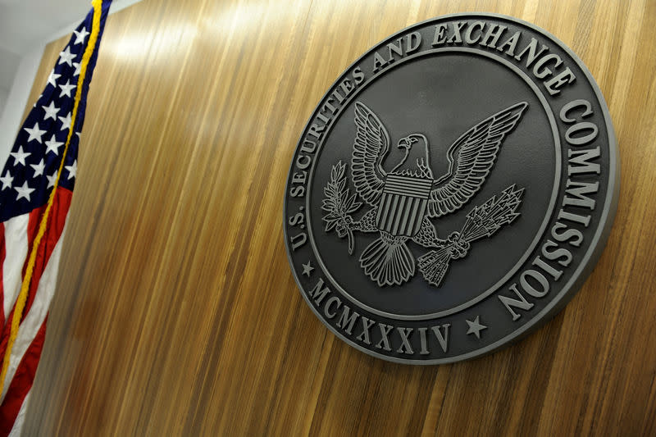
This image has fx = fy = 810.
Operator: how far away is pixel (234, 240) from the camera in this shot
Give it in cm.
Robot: Roughly 258 cm.
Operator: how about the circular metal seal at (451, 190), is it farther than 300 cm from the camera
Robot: No.
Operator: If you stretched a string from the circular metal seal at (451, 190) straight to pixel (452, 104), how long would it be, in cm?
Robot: Roughly 22 cm.
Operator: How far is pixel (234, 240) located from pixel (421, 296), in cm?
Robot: Roughly 83 cm.
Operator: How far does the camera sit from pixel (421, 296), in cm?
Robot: Roughly 194 cm.
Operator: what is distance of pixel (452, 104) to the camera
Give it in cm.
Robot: Roughly 201 cm.
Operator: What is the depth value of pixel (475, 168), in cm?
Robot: Roughly 192 cm.
